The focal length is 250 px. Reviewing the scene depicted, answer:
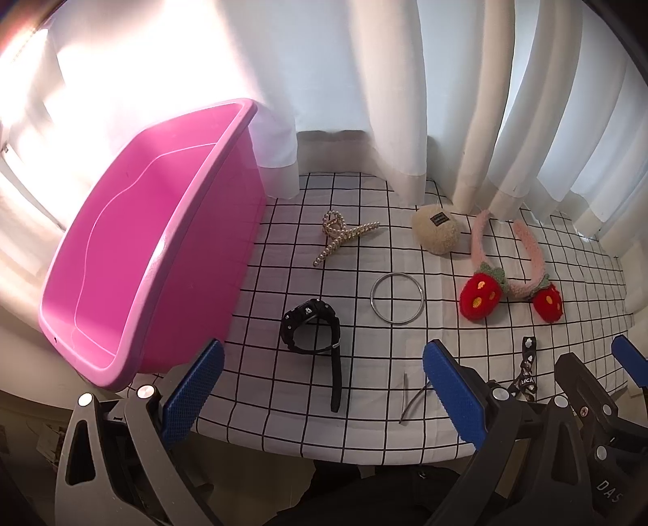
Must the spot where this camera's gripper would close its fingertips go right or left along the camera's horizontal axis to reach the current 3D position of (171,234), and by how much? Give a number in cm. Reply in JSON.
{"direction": "left", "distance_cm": 11.3}

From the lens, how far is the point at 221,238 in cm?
26.0

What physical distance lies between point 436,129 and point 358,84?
0.14 m

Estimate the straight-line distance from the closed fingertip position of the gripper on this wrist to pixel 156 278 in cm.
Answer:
12.1

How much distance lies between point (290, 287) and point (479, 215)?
321mm

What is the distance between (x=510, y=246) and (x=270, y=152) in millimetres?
418

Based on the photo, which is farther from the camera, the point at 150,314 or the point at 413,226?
the point at 413,226

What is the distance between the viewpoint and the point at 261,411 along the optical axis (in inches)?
10.31

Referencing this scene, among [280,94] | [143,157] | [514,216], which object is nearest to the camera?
[280,94]

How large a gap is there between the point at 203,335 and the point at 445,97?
44.3 cm

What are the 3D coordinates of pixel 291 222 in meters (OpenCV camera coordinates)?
(-0.051, -0.075, 0.387)

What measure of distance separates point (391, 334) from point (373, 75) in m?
0.32

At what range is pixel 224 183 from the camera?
242mm

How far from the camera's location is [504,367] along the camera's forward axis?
25.4 cm

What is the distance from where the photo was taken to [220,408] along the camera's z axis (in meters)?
0.26

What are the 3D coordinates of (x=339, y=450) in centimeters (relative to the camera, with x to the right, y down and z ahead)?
(1.8, 20.3, 22.6)

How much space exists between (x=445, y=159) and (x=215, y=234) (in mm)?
353

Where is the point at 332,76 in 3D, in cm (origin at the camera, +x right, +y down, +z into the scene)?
(1.3, -27.8, 27.7)

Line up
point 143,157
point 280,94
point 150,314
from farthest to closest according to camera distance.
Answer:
point 143,157 → point 280,94 → point 150,314

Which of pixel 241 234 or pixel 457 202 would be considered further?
pixel 457 202

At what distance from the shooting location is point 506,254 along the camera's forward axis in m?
0.33

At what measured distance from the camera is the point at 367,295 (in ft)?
1.05

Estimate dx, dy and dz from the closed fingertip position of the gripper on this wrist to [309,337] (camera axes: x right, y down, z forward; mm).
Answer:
(-18, 50, 173)

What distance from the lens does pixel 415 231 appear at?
0.34 m

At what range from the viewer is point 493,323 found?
0.28 meters

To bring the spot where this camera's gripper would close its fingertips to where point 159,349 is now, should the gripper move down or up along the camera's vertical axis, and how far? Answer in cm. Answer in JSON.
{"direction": "down", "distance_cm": 3.0}

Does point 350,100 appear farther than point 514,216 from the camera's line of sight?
No
